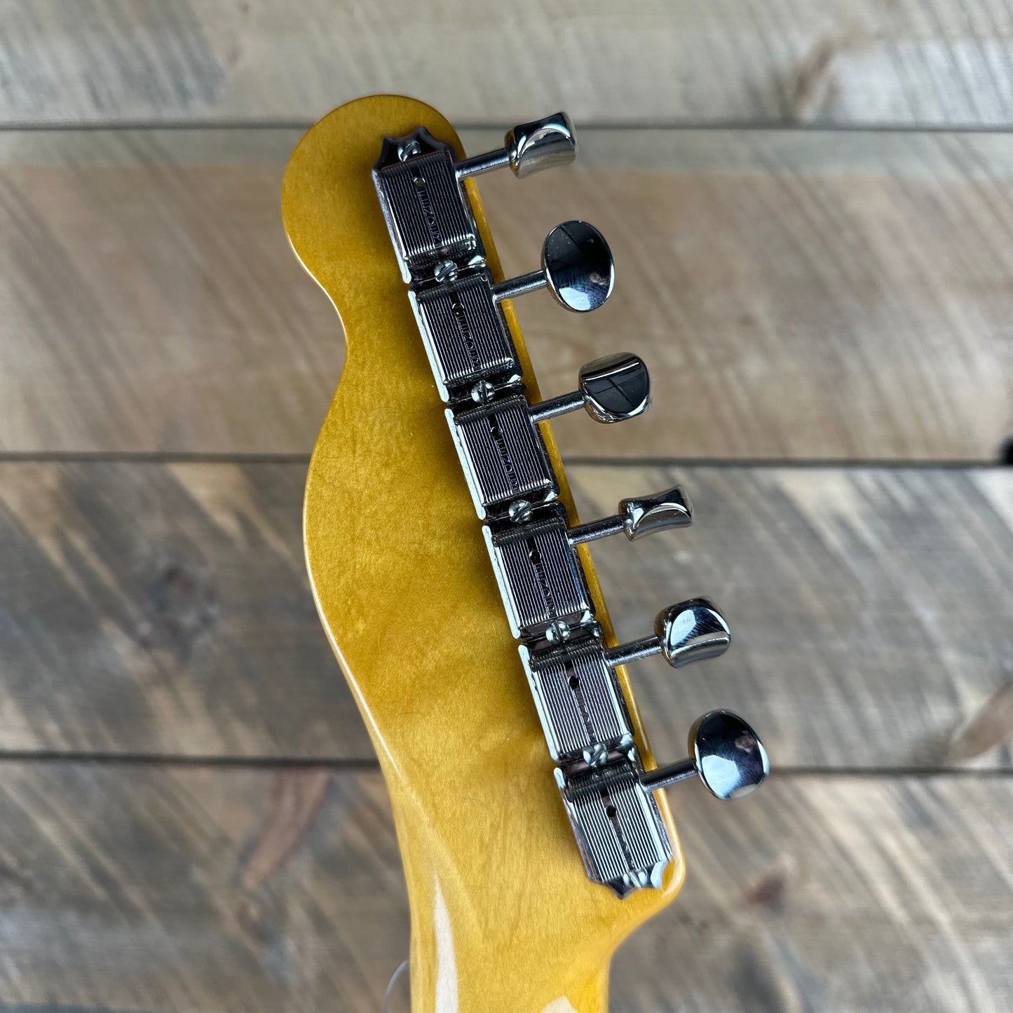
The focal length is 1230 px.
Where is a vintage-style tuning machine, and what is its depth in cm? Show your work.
Pixel: (594, 685)
Opposite edges: (540, 717), (718, 612)
Apparent size = √((718 − 540)² + (717 − 612)²) = 207 px
Real size ≈ 4.0 cm
Distance = focal length × real size ÷ apparent size = 1230 × 4.0 ÷ 207 = 23.8 cm
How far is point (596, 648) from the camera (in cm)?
23.7
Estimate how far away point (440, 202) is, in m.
0.236
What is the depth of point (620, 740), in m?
0.238
